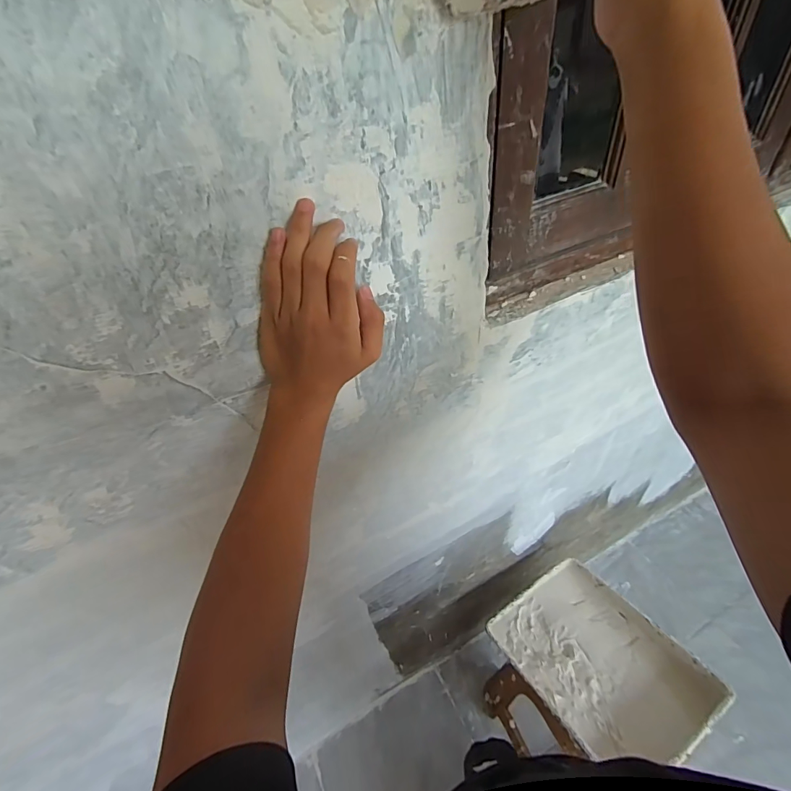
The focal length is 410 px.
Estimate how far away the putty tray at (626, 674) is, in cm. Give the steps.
Edges: (509, 603), (689, 756)
Actual span ≈ 46.9 cm
Apparent span = √((689 - 509)² + (756 - 603)²) = 236 px
Depth = focal length · actual span / apparent span = 410 · 46.9 / 236 = 81.5 cm
